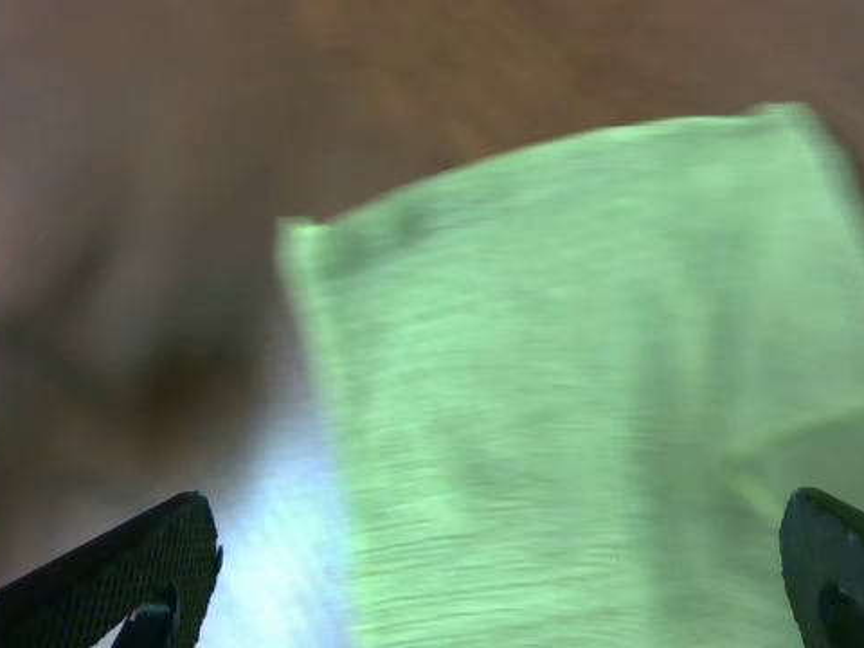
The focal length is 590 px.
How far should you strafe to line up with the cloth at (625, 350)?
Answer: I'd say 5.1 cm to the right.
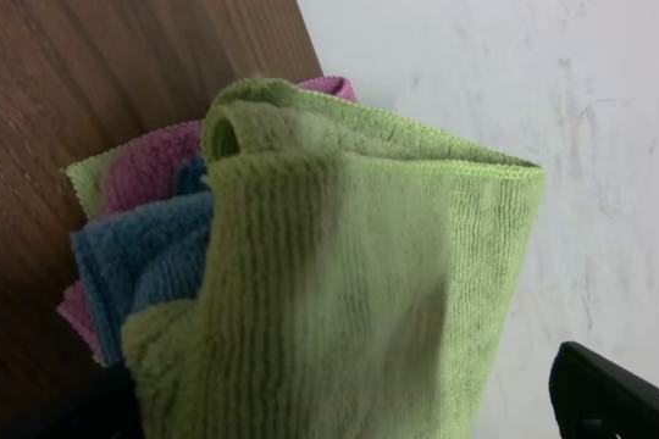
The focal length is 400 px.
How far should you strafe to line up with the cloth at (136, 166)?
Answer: I'd say 7.6 cm to the left.
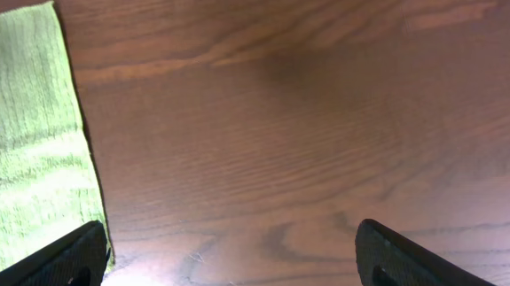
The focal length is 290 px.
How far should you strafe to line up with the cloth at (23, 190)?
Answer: I'd say 21.0 cm to the left.
